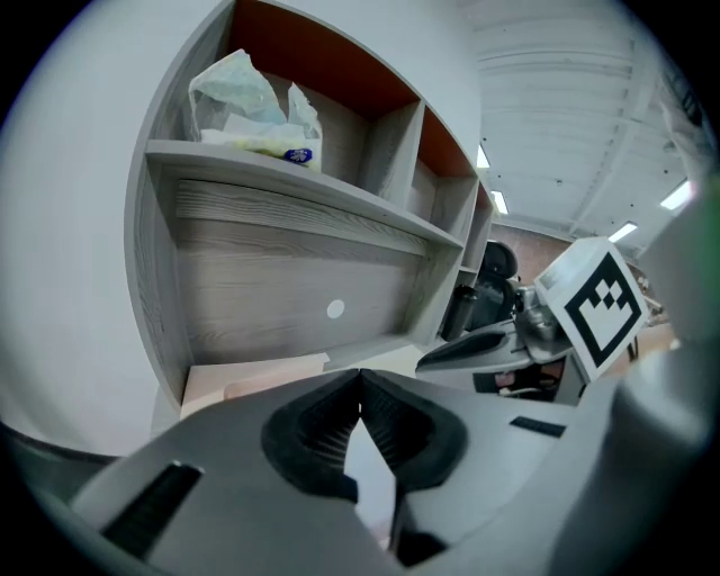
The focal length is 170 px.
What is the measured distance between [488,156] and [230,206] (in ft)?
11.27

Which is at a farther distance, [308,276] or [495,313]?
[495,313]

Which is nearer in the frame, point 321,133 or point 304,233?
point 321,133

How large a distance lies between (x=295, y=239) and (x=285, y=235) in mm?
19

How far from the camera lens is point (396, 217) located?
26.1cm

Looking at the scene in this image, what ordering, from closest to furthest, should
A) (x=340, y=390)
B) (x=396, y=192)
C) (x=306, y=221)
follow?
(x=340, y=390) → (x=396, y=192) → (x=306, y=221)

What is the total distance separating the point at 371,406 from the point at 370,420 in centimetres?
1.1

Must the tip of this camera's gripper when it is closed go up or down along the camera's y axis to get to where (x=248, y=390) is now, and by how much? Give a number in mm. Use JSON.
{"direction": "down", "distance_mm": 109}

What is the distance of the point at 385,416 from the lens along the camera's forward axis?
0.07 meters

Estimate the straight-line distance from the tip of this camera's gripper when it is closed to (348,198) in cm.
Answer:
19.0

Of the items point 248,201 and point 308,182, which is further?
point 248,201

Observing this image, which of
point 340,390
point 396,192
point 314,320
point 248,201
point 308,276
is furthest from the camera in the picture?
point 314,320

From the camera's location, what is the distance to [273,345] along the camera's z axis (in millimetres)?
325

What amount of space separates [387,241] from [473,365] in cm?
34.3

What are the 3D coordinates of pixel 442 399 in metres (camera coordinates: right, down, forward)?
(0.035, 0.048, 0.060)

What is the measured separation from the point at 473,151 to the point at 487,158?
1.83 metres

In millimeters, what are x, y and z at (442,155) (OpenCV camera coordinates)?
(208, -330, 339)

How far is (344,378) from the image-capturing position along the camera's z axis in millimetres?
94

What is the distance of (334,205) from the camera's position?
10.45 inches

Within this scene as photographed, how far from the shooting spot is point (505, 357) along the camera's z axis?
9.9 cm

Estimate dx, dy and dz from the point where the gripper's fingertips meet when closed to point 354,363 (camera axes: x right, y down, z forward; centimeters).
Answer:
(-2.0, 13.2, 27.6)

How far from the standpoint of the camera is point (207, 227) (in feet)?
0.63

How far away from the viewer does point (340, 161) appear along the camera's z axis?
0.28 m

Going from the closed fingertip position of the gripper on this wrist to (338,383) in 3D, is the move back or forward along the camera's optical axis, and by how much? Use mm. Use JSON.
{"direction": "back", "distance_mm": 23}

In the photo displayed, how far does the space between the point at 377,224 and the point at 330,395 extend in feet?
1.15

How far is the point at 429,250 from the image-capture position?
0.52 m

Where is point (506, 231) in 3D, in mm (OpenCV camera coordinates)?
(4086, -1553, 3736)
